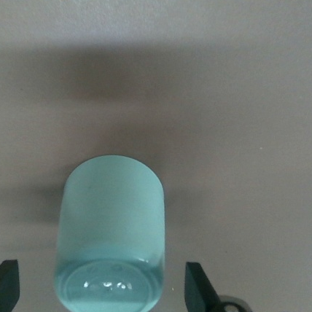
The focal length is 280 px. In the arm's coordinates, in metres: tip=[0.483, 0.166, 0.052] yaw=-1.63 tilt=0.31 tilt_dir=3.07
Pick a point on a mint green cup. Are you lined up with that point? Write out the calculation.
Mint green cup: pixel (111, 234)
Going straight down, the gripper lands at: (105, 268)
Error right in the image ≈ 0.005 m
Error up in the image ≈ 0.035 m
Image right, in the arm's axes = (cos(yaw), sin(yaw)) = (cos(-1.63), sin(-1.63)) = (-0.059, -0.998)
Image up, in the arm's axes = (-sin(yaw), cos(yaw)) = (0.998, -0.059)
Move = error right × image right + error up × image up = 0.005 × (-0.059, -0.998) + 0.035 × (0.998, -0.059) = (0.035, -0.007) m
Goal = tip + move = (0.483, 0.166) + (0.035, -0.007) = (0.518, 0.159) m
Distance to move = √(0.035² + (-0.007)²) = 0.036 m
Lined up (within 0.02 m)? 0.036 ≥ 0.02, so no
